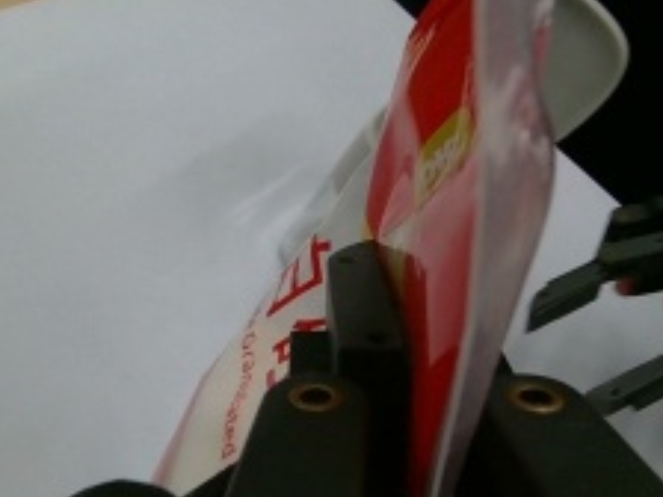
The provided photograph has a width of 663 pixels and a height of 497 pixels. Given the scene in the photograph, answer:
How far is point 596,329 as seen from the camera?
46.7 centimetres

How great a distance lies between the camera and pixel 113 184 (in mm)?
341

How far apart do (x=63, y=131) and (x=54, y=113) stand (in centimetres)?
1.3

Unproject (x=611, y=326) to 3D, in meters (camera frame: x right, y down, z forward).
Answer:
(0.207, 0.058, 0.476)

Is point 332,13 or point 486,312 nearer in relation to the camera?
point 486,312

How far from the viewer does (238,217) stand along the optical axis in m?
0.369

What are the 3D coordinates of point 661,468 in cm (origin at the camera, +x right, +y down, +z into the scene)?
(21.9, 14.7, 42.0)

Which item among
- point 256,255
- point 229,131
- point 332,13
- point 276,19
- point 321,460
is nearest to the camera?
point 321,460

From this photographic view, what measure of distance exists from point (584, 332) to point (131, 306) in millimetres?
316

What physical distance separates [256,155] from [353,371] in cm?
33.1

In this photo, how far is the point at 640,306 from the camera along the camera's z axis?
1.667ft

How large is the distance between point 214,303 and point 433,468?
0.264m

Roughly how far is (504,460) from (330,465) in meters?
0.019

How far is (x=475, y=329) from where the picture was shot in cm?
7.4

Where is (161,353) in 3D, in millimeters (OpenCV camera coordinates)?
(-80, 50, 300)

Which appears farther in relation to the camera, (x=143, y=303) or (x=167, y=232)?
(x=167, y=232)

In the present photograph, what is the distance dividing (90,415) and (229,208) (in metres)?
0.145

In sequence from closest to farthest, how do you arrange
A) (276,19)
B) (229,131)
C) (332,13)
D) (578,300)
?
(578,300)
(229,131)
(276,19)
(332,13)

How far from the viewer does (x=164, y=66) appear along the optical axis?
41.0cm

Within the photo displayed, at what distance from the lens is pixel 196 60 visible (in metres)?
0.428

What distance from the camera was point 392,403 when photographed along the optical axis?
84 mm

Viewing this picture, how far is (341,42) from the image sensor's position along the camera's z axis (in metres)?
0.515

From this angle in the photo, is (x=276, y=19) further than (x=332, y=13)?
No
